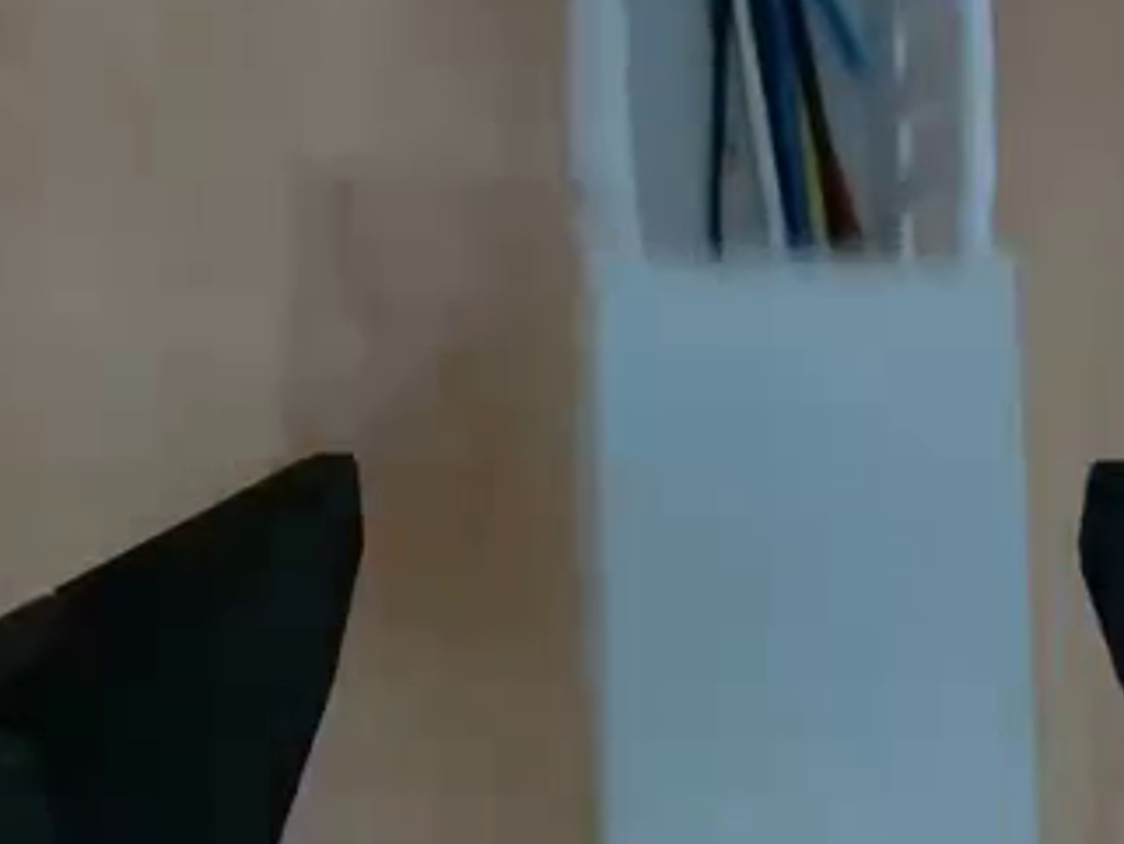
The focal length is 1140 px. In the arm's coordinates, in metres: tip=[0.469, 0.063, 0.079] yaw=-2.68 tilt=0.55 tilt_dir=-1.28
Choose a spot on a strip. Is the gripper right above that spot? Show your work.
Strip: at (800, 551)
Going straight down, the gripper lands at: (676, 505)
Offset right in the picture: about 0.015 m
Offset up in the picture: about -0.005 m
Picture right, in the arm's axes = (cos(yaw), sin(yaw)) = (cos(-2.68), sin(-2.68)) = (-0.895, -0.445)
Picture up, in the arm's axes = (-sin(yaw), cos(yaw)) = (0.445, -0.895)
Move = offset right * picture right + offset up * picture up = 0.015 * (-0.895, -0.445) + (-0.005) * (0.445, -0.895) = (-0.016, -0.002) m
Target = tip + move = (0.469, 0.063) + (-0.016, -0.002) = (0.453, 0.061) m
Length of the move = sqrt((-0.016)^2 + (-0.002)^2) = 0.016 m
Lined up (within 0.02 m)? 0.016 < 0.02, so yes
